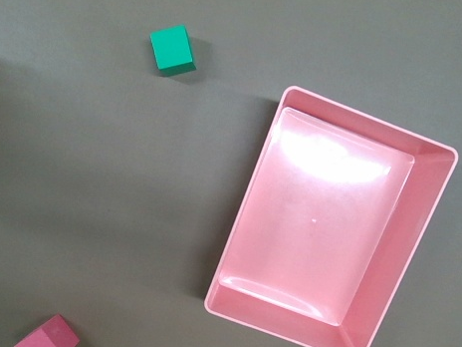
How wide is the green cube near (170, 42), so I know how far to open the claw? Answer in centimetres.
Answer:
5.1 centimetres
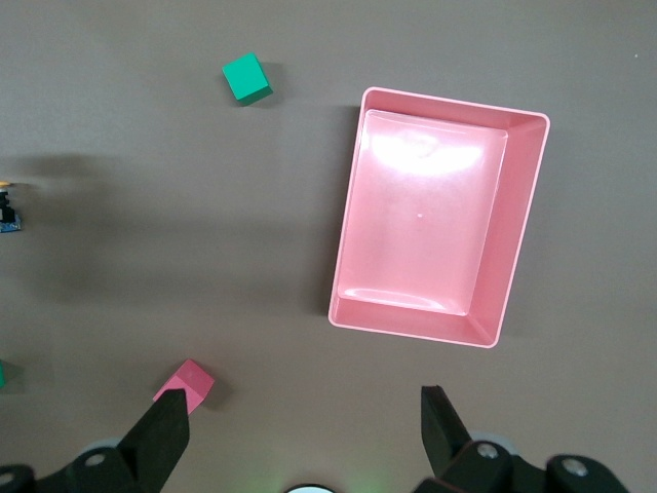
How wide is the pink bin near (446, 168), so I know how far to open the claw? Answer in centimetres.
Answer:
25.5 centimetres
